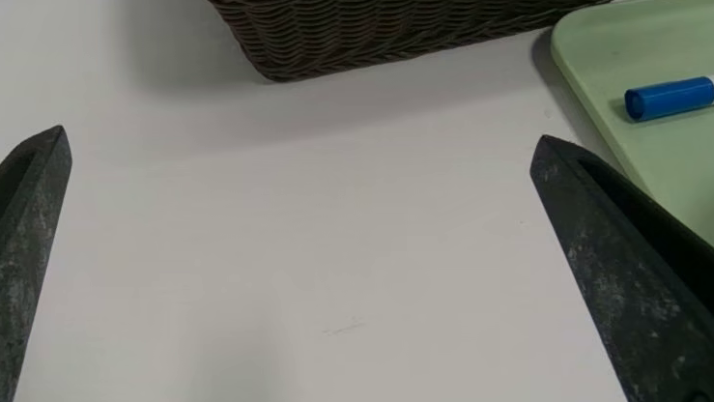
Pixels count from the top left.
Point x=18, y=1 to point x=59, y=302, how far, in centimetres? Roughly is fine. approx 29 cm
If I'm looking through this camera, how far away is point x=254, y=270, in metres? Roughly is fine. The depth is 0.30 m.
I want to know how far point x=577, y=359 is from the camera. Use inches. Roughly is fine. Looks like 11 in.
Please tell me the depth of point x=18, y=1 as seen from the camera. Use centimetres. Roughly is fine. 45 cm, roughly.
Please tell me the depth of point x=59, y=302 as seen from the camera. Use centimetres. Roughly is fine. Around 29 cm.
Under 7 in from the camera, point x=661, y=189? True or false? False.
